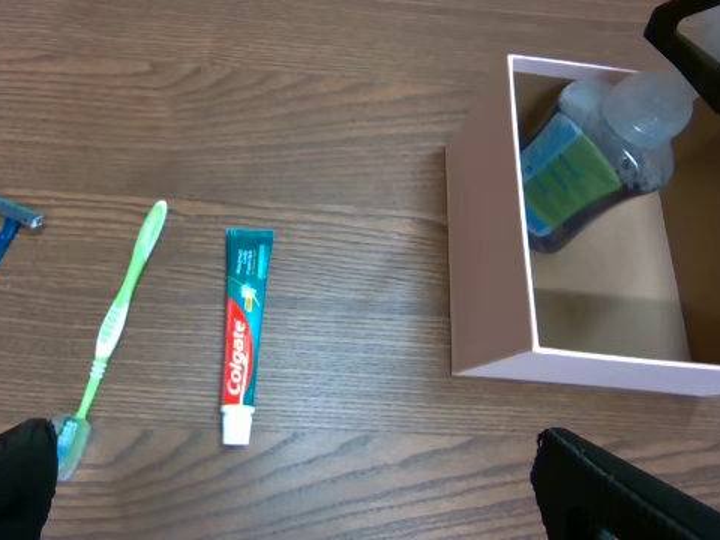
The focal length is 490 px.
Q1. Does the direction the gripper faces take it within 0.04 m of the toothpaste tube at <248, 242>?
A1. No.

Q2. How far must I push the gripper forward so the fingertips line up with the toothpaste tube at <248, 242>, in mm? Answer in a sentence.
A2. To be level with the toothpaste tube at <248, 242>, the gripper must still advance 246 mm.

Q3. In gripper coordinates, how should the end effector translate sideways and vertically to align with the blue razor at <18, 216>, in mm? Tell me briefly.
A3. You'd move 190 mm to the left and 39 mm down.

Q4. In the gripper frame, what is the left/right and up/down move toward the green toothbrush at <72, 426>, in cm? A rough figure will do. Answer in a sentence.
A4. Move the gripper 14 cm to the left and 14 cm down.

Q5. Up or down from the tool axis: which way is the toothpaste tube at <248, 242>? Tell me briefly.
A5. It's down.

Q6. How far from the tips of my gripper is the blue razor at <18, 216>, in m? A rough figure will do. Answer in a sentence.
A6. Measured at the fingertips, my distance to the blue razor at <18, 216> is 0.31 m.

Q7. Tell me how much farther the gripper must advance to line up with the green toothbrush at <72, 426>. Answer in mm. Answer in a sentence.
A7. The axial distance from the jaws to the green toothbrush at <72, 426> is 153 mm.

